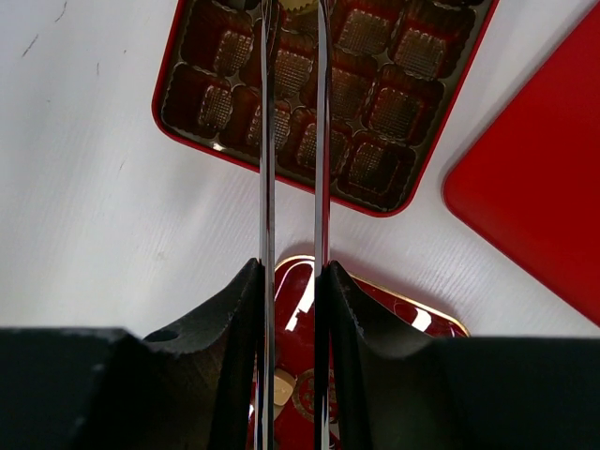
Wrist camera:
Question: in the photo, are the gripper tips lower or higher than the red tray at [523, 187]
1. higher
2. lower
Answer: 2

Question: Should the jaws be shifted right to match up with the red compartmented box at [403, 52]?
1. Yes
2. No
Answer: 1

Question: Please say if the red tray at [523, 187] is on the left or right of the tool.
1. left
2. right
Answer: 2

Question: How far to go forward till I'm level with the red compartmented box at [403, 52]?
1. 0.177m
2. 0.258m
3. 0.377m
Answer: 1

